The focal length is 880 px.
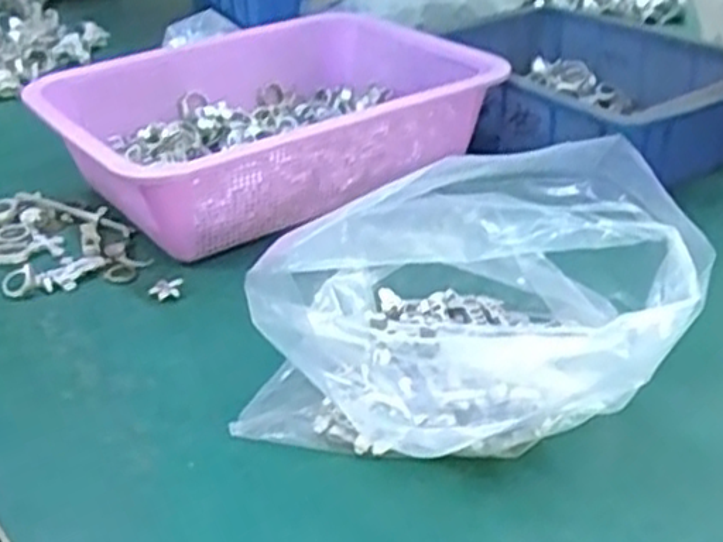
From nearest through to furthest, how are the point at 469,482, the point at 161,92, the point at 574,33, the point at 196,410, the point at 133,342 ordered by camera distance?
the point at 469,482
the point at 196,410
the point at 133,342
the point at 161,92
the point at 574,33

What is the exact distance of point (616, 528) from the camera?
0.369 m

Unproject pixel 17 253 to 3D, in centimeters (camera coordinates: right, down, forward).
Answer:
(-22.8, -1.2, 57.7)

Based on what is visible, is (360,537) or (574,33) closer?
(360,537)

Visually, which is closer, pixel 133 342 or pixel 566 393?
pixel 566 393

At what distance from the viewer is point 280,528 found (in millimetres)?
371

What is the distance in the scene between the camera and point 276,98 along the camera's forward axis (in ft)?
2.422

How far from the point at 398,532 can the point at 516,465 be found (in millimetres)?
67

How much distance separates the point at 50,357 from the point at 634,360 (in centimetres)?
31.1

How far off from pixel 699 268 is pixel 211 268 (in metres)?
0.310

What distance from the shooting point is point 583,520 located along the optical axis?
37.4cm

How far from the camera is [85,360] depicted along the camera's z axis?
48.0cm

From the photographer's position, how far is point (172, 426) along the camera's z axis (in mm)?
433

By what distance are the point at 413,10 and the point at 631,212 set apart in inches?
17.82

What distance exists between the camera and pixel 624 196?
0.373 meters

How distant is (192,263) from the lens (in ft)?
1.840

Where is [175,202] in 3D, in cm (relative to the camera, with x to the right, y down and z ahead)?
(-11.1, -4.1, 52.0)

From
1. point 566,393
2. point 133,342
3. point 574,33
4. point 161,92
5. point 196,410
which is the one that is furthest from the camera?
point 574,33

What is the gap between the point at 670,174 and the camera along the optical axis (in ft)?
2.000

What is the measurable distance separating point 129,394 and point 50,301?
113mm

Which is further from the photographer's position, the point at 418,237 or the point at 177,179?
the point at 177,179

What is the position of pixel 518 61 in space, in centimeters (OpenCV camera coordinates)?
(14.3, -19.1, 80.3)

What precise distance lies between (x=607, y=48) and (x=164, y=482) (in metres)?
0.557
